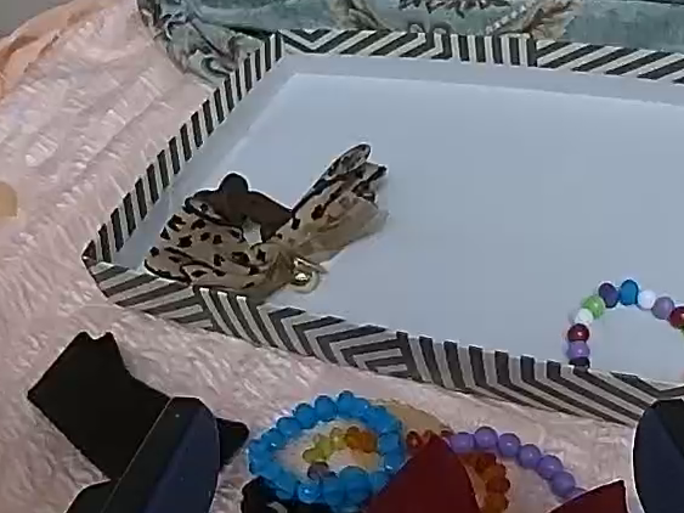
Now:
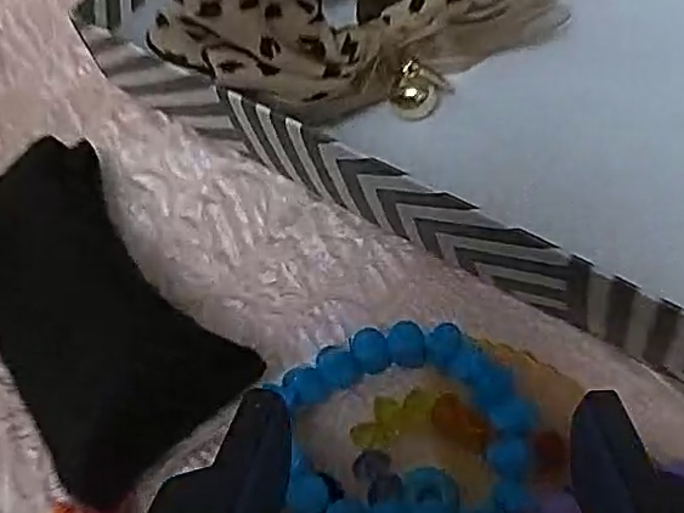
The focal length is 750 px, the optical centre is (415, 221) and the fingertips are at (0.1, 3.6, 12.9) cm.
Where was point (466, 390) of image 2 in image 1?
[361, 423]
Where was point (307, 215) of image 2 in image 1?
[254, 356]
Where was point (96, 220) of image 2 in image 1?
[128, 380]
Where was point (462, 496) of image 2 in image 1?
[368, 471]
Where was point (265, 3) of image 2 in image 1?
[213, 234]
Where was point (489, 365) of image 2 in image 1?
[372, 408]
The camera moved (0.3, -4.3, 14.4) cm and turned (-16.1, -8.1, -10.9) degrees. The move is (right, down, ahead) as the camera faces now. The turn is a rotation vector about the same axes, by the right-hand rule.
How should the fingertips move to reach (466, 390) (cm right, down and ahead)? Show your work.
In image 1: (361, 423)
Lens distortion: small
Without the rotation = (361, 423) rotated by (16.1, 8.1, 10.9) degrees = (451, 205)
Disparity in y = 205 - 390 = -185 px
Pixels from centre = 205 - 221 = -16 px
Depth = (focal length × move down - pixels from centre × move ahead) / disparity = (750 × (-4.3) - (-16) × 14.4) / (-185) = (-3225 - (-230.4)) / (-185) = -2994.6 / (-185) = 16.2 cm
Right of the camera = (x - centre x) × depth / focal length = (466 - 415) × 16.2 / 750 = 1.1 cm
Down from the camera = (y - centre y) × depth / focal length = (390 - 221) × 16.2 / 750 = 3.7 cm
Offset = (right, down, depth) - fingertips = (1.1, 3.7, 16.2) - (0.1, 3.6, 12.9) = (1.0, 0.1, 3.3) cm
If I closed now, would that point be between the fingertips? no
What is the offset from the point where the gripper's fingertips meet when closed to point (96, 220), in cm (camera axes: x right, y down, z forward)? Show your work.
In image 1: (128, 380)
Lens distortion: significant, but it mostly cancels in the depth
Without the rotation = (128, 380) rotated by (16.1, 8.1, 10.9) degrees = (242, 121)
Disparity in x = 242 - 96 = 146 px
Pixels from centre = 242 - 415 = -173 px
Depth = (focal length × move right - pixels from centre × move ahead) / disparity = (750 × 0.3 - (-173) × 14.4) / 146 = (225 - (-2491.2)) / 146 = 2716.2 / 146 = 18.6 cm
Right of the camera ≈ -8.4 cm
Down from the camera ≈ 0.0 cm
Offset = (right, down, depth) - fingertips = (-8.4, 0.0, 18.6) - (0.1, 3.6, 12.9) = (-8.5, -3.6, 5.7) cm
If I closed now, would that point be between the fingertips? no
